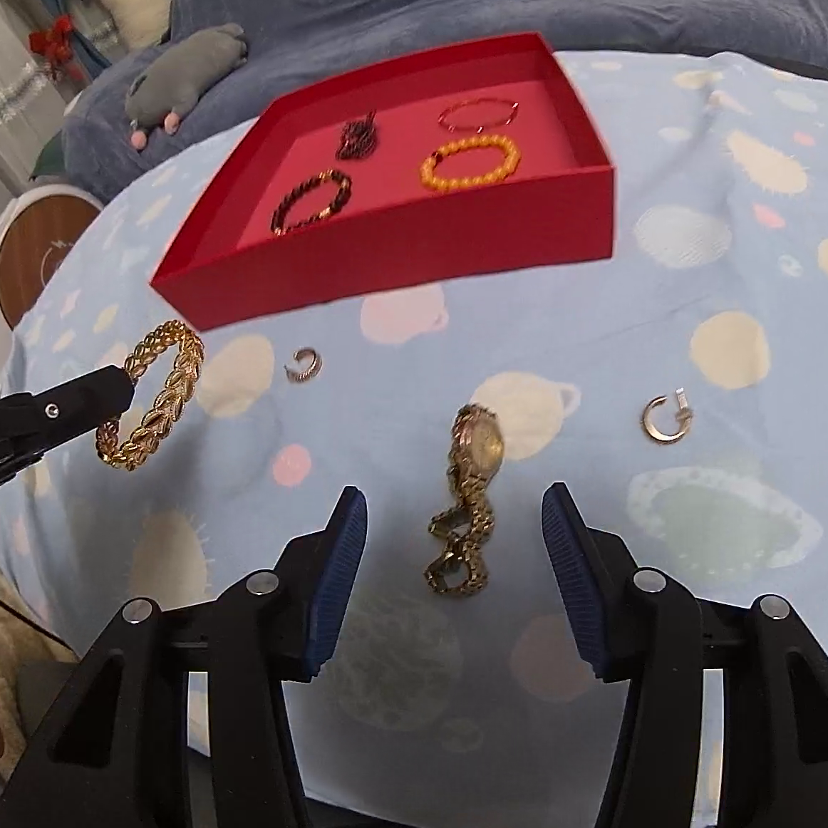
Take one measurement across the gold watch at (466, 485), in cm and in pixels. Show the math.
True size ≈ 6.6 cm
Edge pixels: (452, 596), (477, 403)
Size in pixels = √((477 − 452)² + (596 − 403)²) = 195 px
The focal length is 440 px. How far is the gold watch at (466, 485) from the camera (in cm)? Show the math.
Depth = focal length × true size / size in pixels = 440 × 6.6 / 195 = 14.9 cm
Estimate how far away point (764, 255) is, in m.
0.164
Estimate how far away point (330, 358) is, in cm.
19.9
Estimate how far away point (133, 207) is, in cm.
44.2
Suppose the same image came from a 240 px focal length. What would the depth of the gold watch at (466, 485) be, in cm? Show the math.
Depth = focal length × true size / size in pixels = 240 × 6.6 / 195 = 8.1 cm
